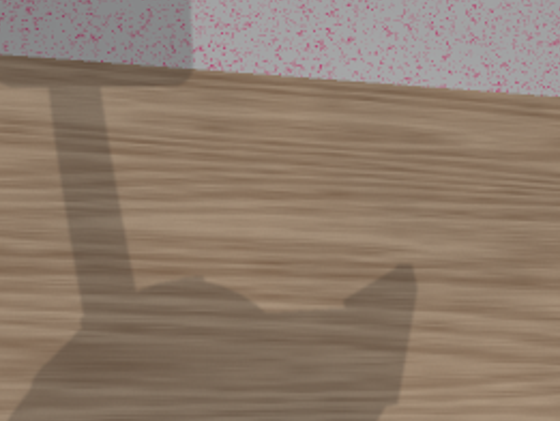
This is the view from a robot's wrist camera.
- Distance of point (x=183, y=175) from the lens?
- approximately 31.6 centimeters
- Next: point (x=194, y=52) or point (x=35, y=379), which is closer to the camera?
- point (x=35, y=379)
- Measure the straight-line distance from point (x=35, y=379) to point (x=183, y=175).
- approximately 8.2 centimeters
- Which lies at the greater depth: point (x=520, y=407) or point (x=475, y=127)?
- point (x=475, y=127)
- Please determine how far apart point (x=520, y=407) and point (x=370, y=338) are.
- approximately 5.5 centimeters
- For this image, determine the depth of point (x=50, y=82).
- approximately 32.7 centimeters
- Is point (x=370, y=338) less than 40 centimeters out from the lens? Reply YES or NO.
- YES
